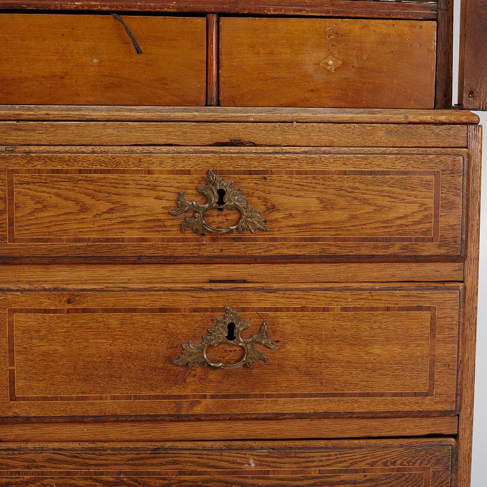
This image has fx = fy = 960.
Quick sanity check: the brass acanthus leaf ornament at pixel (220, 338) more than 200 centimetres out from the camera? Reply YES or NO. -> NO
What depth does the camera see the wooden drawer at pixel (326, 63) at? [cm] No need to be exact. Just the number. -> 124
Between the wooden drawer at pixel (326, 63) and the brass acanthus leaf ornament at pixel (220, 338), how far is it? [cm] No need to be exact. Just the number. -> 38
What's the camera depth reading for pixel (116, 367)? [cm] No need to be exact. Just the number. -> 117
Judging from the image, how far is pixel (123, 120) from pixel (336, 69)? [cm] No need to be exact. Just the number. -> 29
